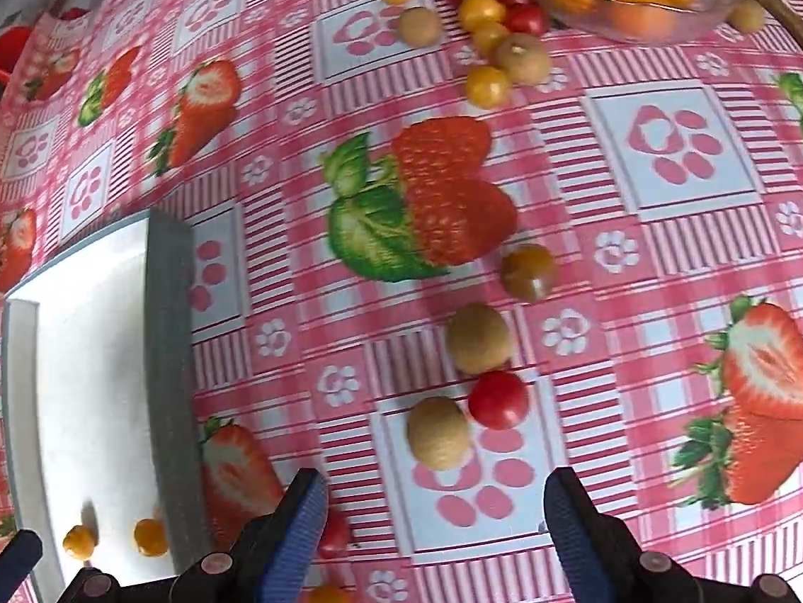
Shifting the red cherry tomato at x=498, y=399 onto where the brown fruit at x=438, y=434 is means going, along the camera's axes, 0.8 inches left, 0.5 inches down and 0.0 inches forward.
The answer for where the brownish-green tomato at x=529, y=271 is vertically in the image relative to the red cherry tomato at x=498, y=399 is up.
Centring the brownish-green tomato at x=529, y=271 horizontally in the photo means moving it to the left.
